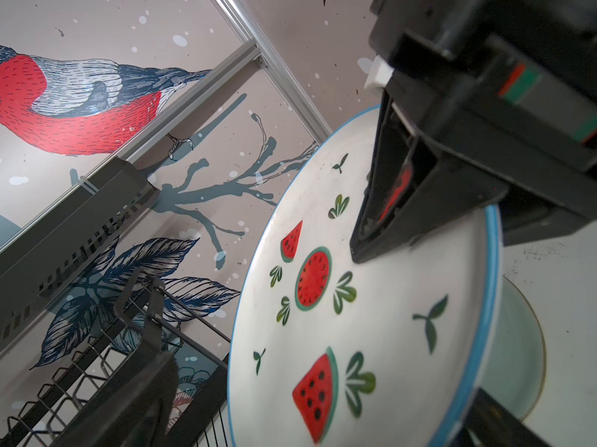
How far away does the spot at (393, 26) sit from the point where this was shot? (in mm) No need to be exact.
It's 70 mm away.

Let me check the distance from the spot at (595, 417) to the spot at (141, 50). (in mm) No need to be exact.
About 778 mm.

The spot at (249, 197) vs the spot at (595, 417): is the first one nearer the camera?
No.

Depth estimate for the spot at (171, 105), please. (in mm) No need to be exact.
I'd say 496 mm.

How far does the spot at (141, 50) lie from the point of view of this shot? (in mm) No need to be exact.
The camera is 503 mm from the spot at (141, 50).

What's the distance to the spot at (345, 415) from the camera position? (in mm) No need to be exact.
It's about 106 mm away.

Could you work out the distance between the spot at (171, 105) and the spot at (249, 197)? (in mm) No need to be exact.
Close to 245 mm.

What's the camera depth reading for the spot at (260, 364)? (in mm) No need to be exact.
180 mm or so.

